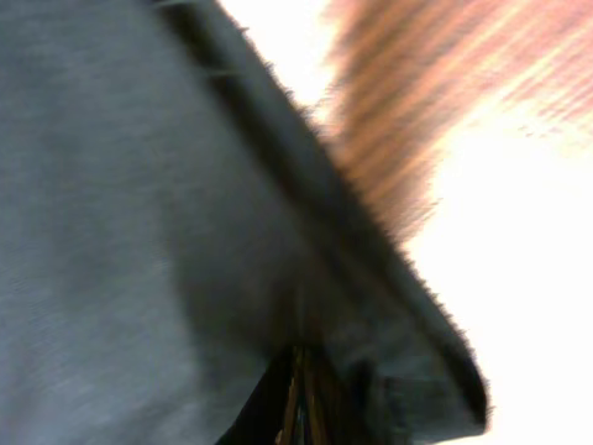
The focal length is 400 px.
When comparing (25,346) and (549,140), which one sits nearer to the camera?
(549,140)

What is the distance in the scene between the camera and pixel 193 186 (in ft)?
0.283

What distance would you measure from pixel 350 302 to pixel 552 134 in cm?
5.4

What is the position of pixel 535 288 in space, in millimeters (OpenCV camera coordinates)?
(54, 15, 89)

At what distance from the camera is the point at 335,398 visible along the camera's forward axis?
66mm

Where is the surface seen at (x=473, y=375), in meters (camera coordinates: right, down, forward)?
(0.046, 0.039, 0.102)

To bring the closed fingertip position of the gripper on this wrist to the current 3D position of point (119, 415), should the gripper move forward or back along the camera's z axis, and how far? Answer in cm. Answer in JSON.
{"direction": "forward", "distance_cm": 1.7}

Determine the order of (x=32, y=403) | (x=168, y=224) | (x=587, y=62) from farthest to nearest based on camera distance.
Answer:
(x=32, y=403) > (x=168, y=224) > (x=587, y=62)

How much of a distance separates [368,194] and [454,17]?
35mm

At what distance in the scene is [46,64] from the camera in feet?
0.258

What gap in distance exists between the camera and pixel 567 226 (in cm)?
8.1

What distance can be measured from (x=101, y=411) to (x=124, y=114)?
8.3cm

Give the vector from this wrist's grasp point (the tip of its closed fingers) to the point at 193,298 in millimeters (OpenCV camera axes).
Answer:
(-26, -16, 2)

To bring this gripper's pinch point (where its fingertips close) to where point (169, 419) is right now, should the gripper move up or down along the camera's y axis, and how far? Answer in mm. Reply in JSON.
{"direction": "down", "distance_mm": 20}

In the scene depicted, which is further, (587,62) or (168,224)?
(168,224)

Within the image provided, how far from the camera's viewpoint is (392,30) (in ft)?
0.226

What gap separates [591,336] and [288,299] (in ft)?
0.237

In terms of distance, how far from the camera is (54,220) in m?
0.093

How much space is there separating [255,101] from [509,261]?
0.209 feet

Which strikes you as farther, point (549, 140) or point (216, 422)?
point (216, 422)

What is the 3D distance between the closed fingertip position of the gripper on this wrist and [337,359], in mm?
10

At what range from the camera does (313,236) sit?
87 millimetres

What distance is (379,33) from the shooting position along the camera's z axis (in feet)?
0.227

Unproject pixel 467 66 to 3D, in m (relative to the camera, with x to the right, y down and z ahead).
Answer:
(0.030, -0.028, 0.070)

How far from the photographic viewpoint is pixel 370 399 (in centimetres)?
10.1

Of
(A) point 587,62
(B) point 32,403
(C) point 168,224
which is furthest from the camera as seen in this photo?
(B) point 32,403
